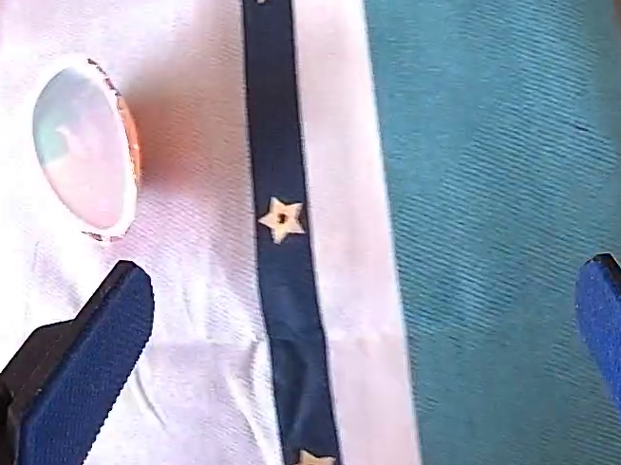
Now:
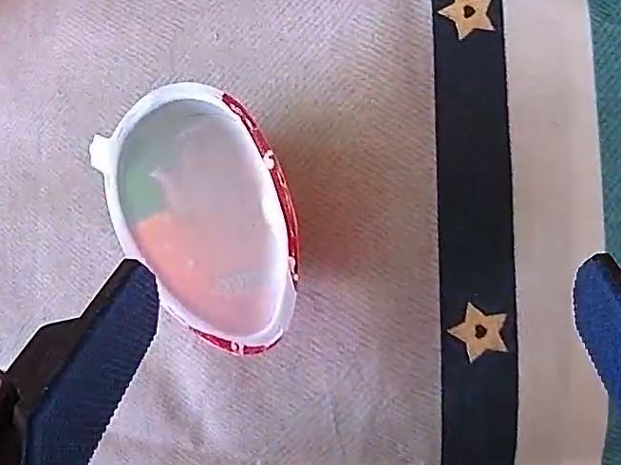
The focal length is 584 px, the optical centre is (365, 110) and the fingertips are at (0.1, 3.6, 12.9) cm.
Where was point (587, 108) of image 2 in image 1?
[358, 37]
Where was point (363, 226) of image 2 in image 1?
[195, 147]
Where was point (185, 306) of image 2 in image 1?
[78, 218]
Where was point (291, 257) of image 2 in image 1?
[134, 171]
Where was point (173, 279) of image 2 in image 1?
[72, 201]
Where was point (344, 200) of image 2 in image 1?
[181, 130]
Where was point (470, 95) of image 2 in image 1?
[268, 41]
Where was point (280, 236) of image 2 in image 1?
[126, 157]
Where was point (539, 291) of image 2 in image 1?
[326, 183]
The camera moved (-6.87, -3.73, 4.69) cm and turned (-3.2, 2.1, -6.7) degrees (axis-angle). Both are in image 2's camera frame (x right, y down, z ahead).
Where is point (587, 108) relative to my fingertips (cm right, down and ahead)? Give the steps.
Match in image 1: (358, 37)
Lens distortion: small
With the camera's turn undone = (358, 37) rotated by (3.2, -2.1, 6.7) degrees = (347, 2)
Shift in x = 347 - 587 = -240 px
Pixels from centre = 347 - 365 = -18 px
Depth = (focal length * move right - pixels from centre * move ahead) / shift = (584 * (-6.87) - (-18) * 4.69) / (-240) = (-4012.08 - (-84.42)) / (-240) = -3927.66 / (-240) = 16.4 cm
Right of the camera ~ 6.6 cm
Down from the camera ~ -0.1 cm
Offset = (right, down, depth) - fingertips = (6.6, -0.1, 16.4) - (0.1, 3.6, 12.9) = (6.5, -3.7, 3.5) cm
Between the fingers? no
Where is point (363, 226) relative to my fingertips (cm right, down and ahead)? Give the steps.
Match in image 1: (195, 147)
Lens distortion: small
With the camera's turn undone = (195, 147) rotated by (3.2, -2.1, 6.7) degrees = (170, 93)
Shift in x = 170 - 363 = -193 px
Pixels from centre = 170 - 365 = -195 px
Depth = (focal length * move right - pixels from centre * move ahead) / shift = (584 * (-6.87) - (-195) * 4.69) / (-193) = (-4012.08 - (-914.55)) / (-193) = -3097.53 / (-193) = 16.0 cm
Right of the camera = (x - centre x) * depth / focal length = (363 - 365) * 16.0 / 584 = -0.1 cm
Down from the camera = (y - centre y) * depth / focal length = (226 - 110) * 16.0 / 584 = 3.2 cm
Offset = (right, down, depth) - fingertips = (-0.1, 3.2, 16.0) - (0.1, 3.6, 12.9) = (-0.2, -0.4, 3.1) cm
Between the fingers? no
